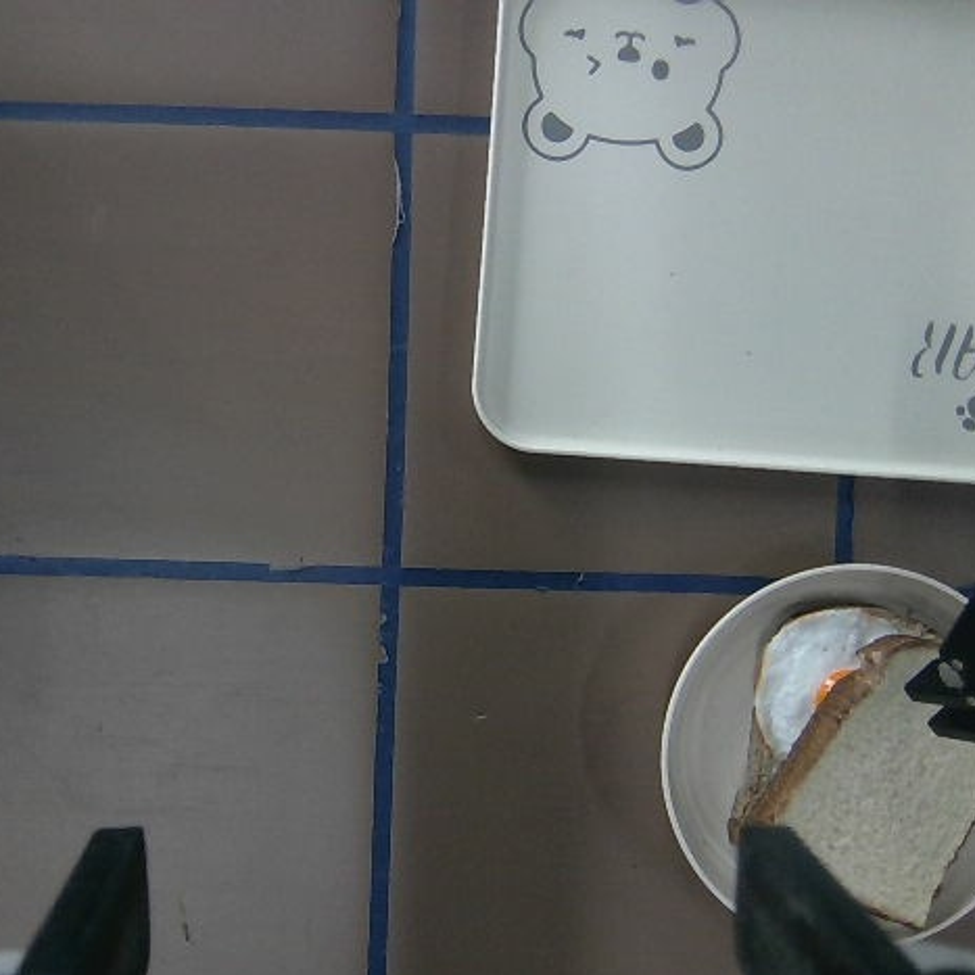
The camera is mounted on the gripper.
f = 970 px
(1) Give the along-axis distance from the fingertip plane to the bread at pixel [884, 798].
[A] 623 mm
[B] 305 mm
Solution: [B] 305 mm
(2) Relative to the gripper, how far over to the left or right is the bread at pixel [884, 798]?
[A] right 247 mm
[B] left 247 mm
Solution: [A] right 247 mm
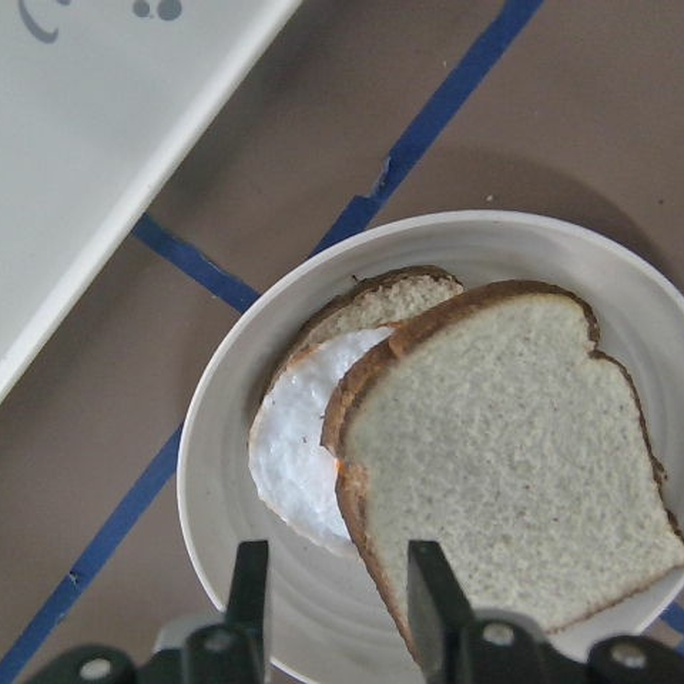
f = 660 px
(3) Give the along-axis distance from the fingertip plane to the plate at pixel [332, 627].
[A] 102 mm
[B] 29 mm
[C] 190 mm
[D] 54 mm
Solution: [A] 102 mm
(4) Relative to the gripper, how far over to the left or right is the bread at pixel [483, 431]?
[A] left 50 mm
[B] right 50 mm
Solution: [B] right 50 mm
